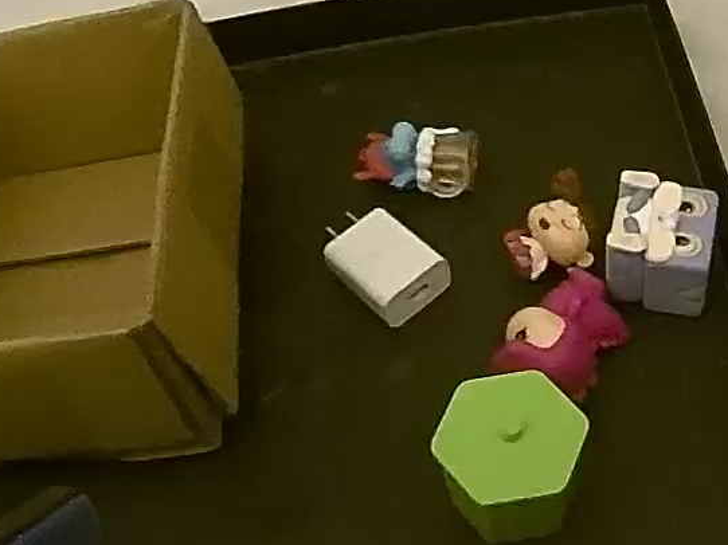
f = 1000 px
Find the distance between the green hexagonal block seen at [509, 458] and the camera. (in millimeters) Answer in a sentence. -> The green hexagonal block seen at [509, 458] appears at a camera distance of 344 mm.
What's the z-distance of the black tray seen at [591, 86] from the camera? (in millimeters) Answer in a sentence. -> The camera sees the black tray seen at [591, 86] at a depth of 511 mm.
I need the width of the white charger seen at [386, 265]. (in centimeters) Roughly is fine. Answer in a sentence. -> Edge to edge, the white charger seen at [386, 265] spans 5 cm.
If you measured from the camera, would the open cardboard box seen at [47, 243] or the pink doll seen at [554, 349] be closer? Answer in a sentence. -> Between the pink doll seen at [554, 349] and the open cardboard box seen at [47, 243], the nearer to the camera turns out to be the pink doll.
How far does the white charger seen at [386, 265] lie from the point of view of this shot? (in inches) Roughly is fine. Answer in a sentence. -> Seen from the camera, the white charger seen at [386, 265] lies at a depth of 17 in.
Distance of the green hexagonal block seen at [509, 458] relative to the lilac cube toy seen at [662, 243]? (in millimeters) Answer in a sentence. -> The lilac cube toy seen at [662, 243] and the green hexagonal block seen at [509, 458] are 116 mm apart.
